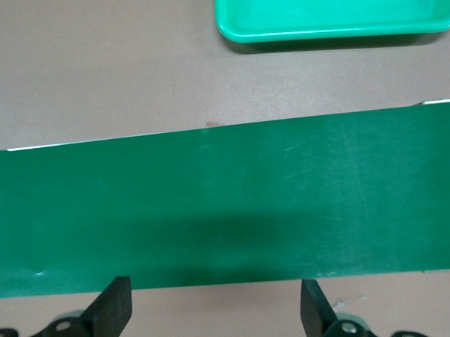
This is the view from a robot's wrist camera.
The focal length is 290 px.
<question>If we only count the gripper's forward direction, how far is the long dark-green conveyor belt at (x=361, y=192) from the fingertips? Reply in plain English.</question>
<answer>Looking down the gripper's axis, the fingertips are behind the long dark-green conveyor belt at (x=361, y=192) by 9.9 cm.</answer>
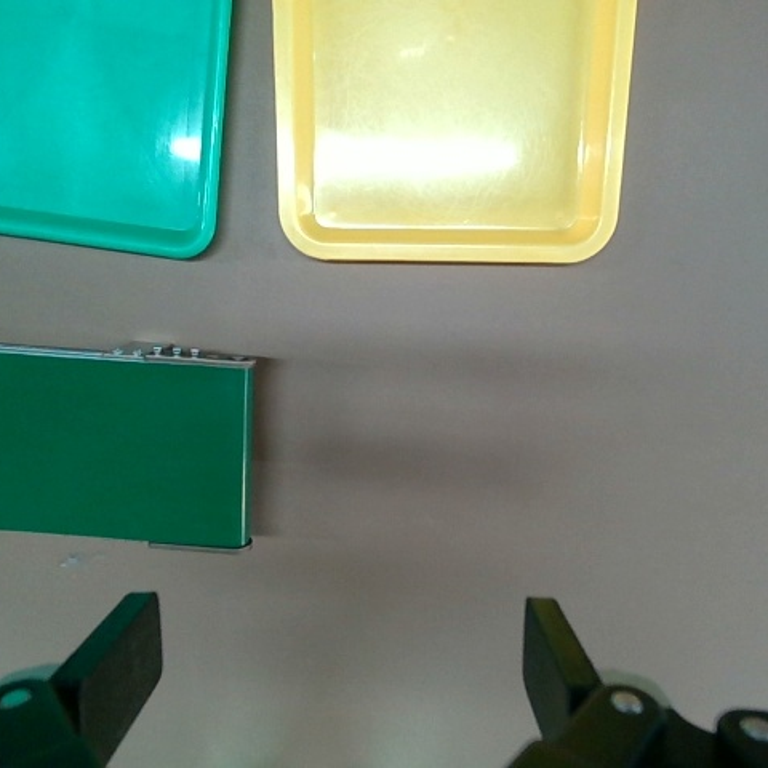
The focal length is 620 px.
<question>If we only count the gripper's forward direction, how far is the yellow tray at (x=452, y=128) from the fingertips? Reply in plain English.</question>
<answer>Looking down the gripper's axis, the fingertips are behind the yellow tray at (x=452, y=128) by 35.6 cm.</answer>
